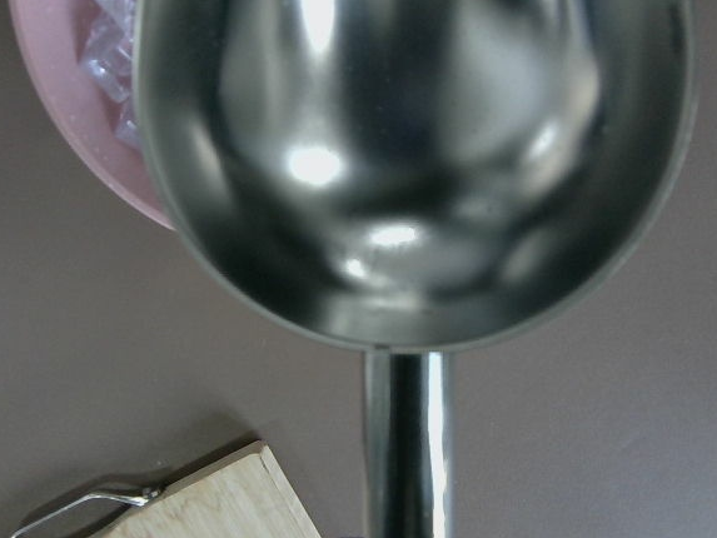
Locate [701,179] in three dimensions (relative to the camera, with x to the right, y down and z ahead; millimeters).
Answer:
(173, -45, 293)

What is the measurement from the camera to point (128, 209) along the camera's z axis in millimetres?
298

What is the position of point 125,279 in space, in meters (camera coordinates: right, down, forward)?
(-0.122, 0.006, 0.302)

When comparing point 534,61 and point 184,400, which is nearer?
point 534,61

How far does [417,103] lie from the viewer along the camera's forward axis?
0.118 meters

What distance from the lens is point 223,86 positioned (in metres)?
0.112

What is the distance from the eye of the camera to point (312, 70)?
117 millimetres

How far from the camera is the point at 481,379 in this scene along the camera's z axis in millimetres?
308

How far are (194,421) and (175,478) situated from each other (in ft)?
0.114

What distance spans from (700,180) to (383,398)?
0.861 ft

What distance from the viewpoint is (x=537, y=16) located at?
117 millimetres

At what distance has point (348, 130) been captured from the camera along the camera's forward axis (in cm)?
11.8

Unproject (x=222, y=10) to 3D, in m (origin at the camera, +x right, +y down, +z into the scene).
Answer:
(-0.026, -0.050, 0.110)

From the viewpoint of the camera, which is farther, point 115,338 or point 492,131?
point 115,338

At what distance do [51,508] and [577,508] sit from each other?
0.943 ft

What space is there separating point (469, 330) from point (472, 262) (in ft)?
0.050

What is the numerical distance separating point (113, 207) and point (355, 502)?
0.667 ft

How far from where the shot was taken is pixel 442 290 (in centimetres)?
11.6

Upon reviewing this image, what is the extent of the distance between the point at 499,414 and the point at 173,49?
261 millimetres

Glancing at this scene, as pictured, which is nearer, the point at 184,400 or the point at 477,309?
the point at 477,309

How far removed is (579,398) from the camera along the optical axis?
0.309 meters
